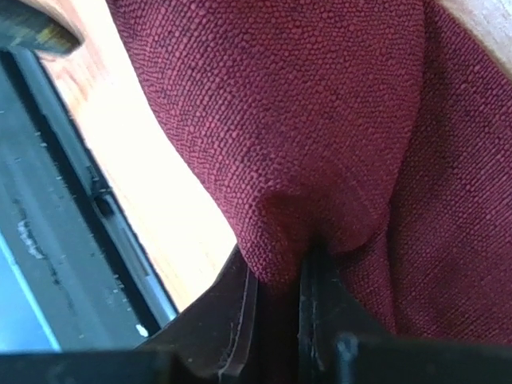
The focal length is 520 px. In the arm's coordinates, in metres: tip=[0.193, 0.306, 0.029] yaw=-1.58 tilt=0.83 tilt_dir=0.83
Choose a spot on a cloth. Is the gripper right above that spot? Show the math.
Cloth: at (357, 134)
Going straight down, the gripper lands at: (313, 233)
Error right in the image ≈ 0.030 m
Error up in the image ≈ 0.041 m
Image right, in the arm's axes = (cos(yaw), sin(yaw)) = (cos(-1.58), sin(-1.58)) = (-0.009, -1.000)
Image up, in the arm's axes = (-sin(yaw), cos(yaw)) = (1.000, -0.009)
Move = error right * image right + error up * image up = 0.030 * (-0.009, -1.000) + 0.041 * (1.000, -0.009) = (0.041, -0.030) m
Target = tip + move = (0.193, 0.306) + (0.041, -0.030) = (0.234, 0.276) m
Length of the move = sqrt(0.041^2 + (-0.030)^2) = 0.051 m
Lined up (within 0.02 m)? 0.051 >= 0.02, so no
